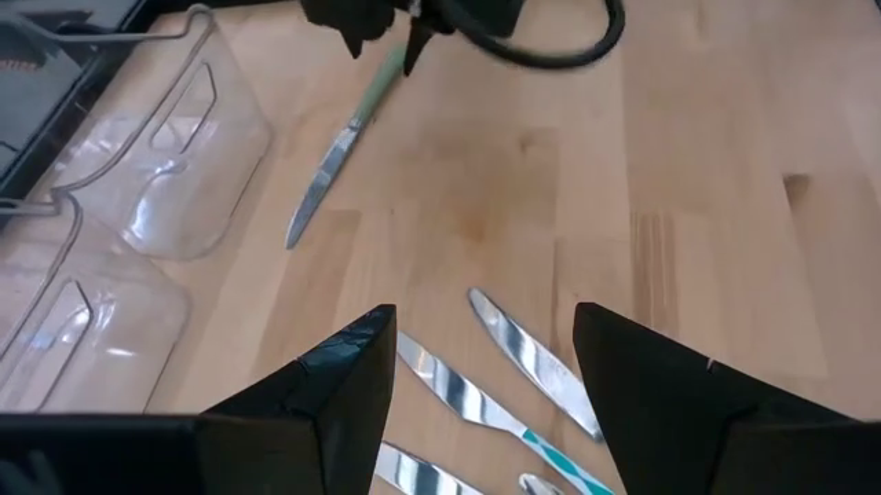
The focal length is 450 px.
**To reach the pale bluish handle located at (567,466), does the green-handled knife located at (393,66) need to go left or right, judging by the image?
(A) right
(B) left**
A

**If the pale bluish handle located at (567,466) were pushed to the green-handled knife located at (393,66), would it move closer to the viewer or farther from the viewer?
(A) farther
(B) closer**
A

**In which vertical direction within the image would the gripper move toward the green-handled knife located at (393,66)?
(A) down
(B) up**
B

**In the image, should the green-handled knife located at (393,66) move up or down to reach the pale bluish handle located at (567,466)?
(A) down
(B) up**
A

